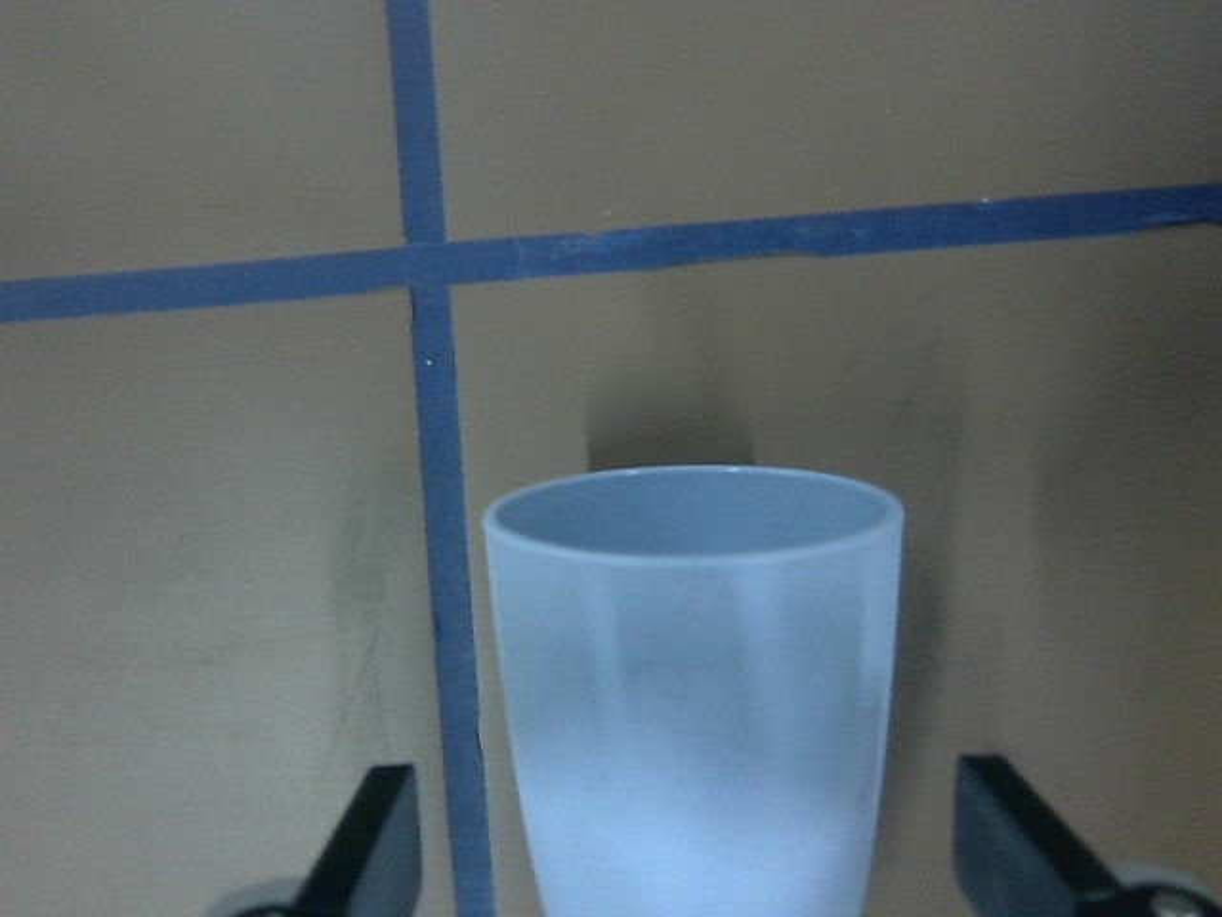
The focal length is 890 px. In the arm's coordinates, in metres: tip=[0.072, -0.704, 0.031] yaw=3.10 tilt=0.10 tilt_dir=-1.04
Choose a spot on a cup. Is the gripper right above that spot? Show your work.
Cup: at (694, 616)
Going straight down, the gripper lands at: (680, 748)
Offset right in the picture ~ 0.004 m
Offset up in the picture ~ 0.026 m
Picture right, in the arm's axes = (cos(yaw), sin(yaw)) = (cos(3.10), sin(3.10)) = (-0.999, 0.042)
Picture up, in the arm's axes = (-sin(yaw), cos(yaw)) = (-0.042, -0.999)
Move = offset right * picture right + offset up * picture up = 0.004 * (-0.999, 0.042) + 0.026 * (-0.042, -0.999) = (-0.005, -0.026) m
New position = tip + move = (0.072, -0.704) + (-0.005, -0.026) = (0.067, -0.730) m
Length of the move = sqrt((-0.005)**2 + (-0.026)**2) = 0.026 m
Lined up (within 0.02 m)? 0.026 >= 0.02, so no
